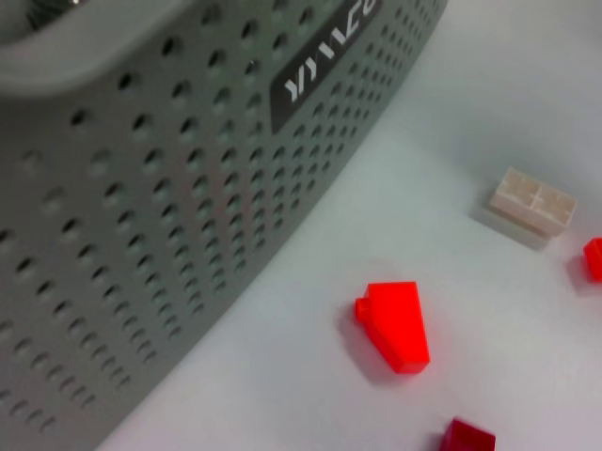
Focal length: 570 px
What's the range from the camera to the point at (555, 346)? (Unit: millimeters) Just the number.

226

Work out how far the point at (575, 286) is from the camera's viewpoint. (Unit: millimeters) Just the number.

239

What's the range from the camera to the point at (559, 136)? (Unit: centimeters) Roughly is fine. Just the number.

28

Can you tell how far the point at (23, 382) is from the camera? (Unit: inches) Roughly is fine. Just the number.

5

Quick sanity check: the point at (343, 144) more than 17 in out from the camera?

no

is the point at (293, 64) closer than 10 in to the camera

yes

